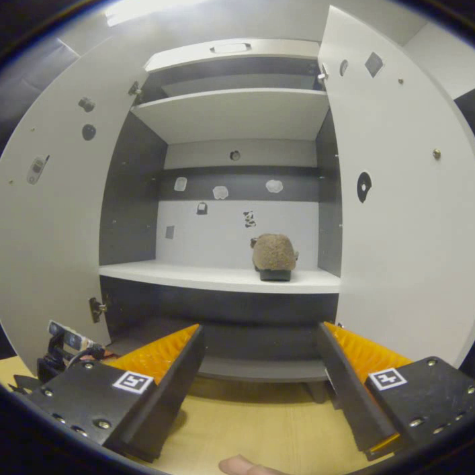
How much is the width of the brown fuzzy shoe at (x=274, y=255)? (in cm) Answer in JSON.
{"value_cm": 7.8}

What's the distance from my viewpoint to the brown fuzzy shoe at (x=274, y=255)? (in cm) Answer in JSON.
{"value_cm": 35.5}

